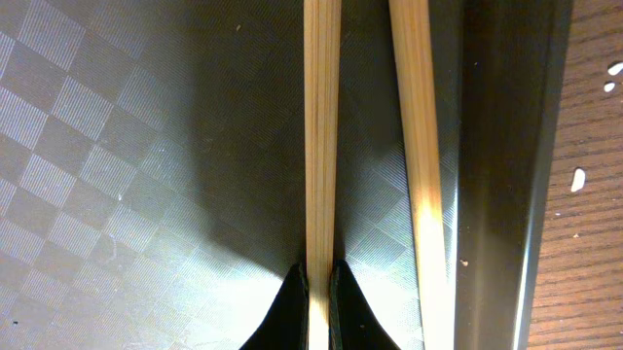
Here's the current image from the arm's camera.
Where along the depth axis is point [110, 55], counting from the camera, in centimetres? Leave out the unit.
7.6
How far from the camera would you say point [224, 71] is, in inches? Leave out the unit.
3.0
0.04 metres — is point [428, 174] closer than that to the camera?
no
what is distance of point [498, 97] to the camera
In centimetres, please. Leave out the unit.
7.6
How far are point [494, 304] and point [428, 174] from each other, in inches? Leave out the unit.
1.8
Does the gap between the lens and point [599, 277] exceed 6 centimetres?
yes
